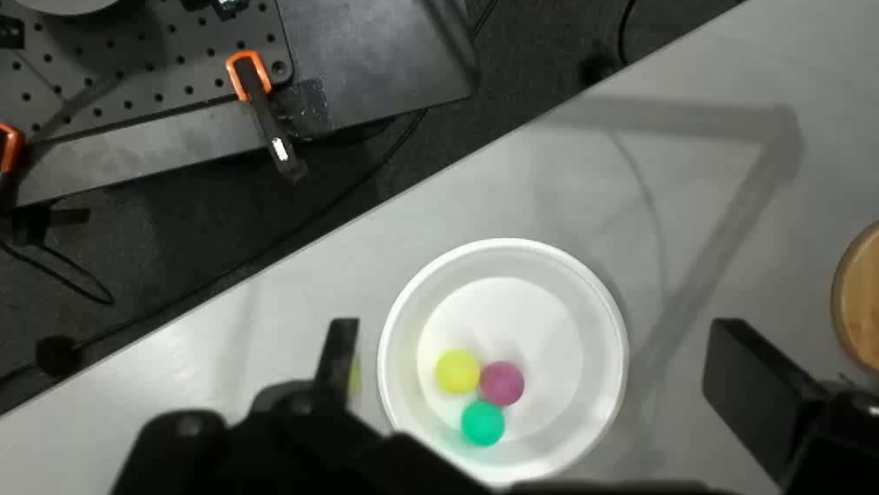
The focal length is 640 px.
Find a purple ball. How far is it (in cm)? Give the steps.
Position in the image: (502, 379)
Edge pixels: (501, 361), (501, 406)
Apparent size = 406 - 361 = 45 px
Physical size ≈ 3.9 cm
Depth = focal length · physical size / apparent size = 640 · 3.9 / 45 = 55.5 cm
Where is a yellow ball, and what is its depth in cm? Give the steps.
Position in the image: (456, 370)
Edge pixels: (435, 372), (480, 372)
Apparent size = 480 - 435 = 45 px
Physical size ≈ 3.9 cm
Depth = focal length · physical size / apparent size = 640 · 3.9 / 45 = 55.5 cm
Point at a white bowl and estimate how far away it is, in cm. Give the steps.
Position in the image: (506, 300)
Edge pixels: (402, 292), (611, 421)
Apparent size = √((611 - 402)² + (421 - 292)²) = 246 px
Physical size ≈ 22.4 cm
Depth = focal length · physical size / apparent size = 640 · 22.4 / 246 = 58.3 cm
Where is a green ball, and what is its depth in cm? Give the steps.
Position in the image: (483, 420)
Edge pixels: (483, 400), (483, 445)
Apparent size = 445 - 400 = 45 px
Physical size ≈ 3.8 cm
Depth = focal length · physical size / apparent size = 640 · 3.8 / 45 = 54.0 cm
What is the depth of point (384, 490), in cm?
8.7
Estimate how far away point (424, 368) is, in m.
0.580
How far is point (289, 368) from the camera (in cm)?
57.6
